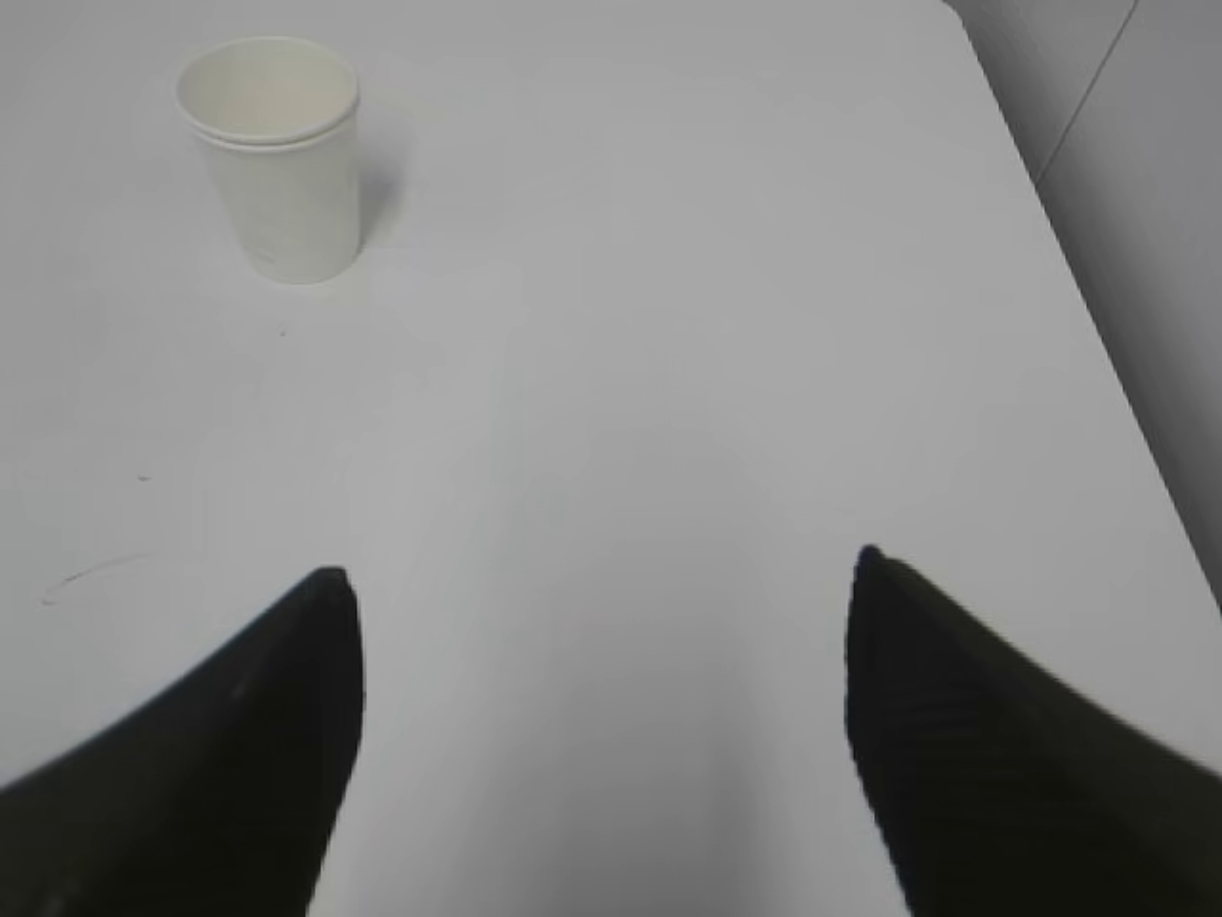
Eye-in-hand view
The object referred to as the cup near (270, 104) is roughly 10.4 centimetres long.
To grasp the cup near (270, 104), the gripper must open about 5.9 centimetres.
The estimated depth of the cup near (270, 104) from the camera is 42.2 centimetres.
